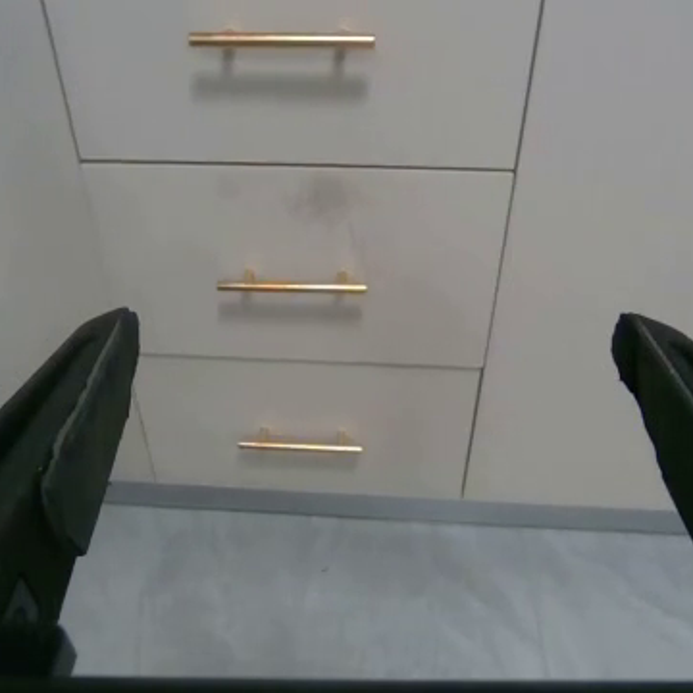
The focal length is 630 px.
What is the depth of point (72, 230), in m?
0.633
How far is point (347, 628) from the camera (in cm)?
75.3
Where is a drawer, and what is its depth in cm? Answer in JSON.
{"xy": [410, 102], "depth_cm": 53.2}
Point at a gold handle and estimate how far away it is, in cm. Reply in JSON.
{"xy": [256, 287], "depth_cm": 64.7}
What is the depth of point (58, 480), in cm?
8.7
